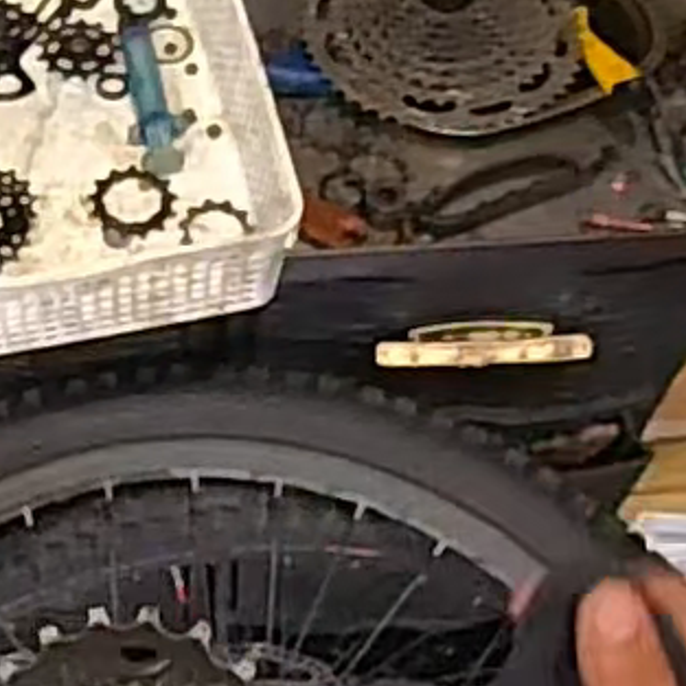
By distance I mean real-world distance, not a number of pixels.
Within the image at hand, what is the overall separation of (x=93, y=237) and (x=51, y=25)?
0.166m

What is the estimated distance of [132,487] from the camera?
2.787 ft

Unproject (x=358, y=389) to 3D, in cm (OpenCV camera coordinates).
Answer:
(0.9, 2.8, 83.9)

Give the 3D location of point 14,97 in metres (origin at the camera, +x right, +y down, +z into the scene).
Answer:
(-0.203, -0.151, 0.767)

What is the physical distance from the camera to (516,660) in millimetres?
443

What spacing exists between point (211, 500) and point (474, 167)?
10.85 inches

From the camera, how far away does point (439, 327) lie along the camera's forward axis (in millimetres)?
871

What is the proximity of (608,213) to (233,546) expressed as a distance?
1.053ft

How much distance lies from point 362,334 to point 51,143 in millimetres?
251

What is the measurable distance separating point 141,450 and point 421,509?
17.8cm

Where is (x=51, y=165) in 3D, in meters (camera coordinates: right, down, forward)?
(-0.172, -0.104, 0.742)

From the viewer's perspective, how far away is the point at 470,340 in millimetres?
865

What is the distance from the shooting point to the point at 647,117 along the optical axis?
0.843 meters

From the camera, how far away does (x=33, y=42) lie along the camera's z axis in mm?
786

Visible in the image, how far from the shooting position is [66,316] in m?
0.662

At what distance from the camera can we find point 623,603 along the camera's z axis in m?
0.405

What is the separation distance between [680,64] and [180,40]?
13.08 inches

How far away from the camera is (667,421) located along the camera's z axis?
108.1 centimetres
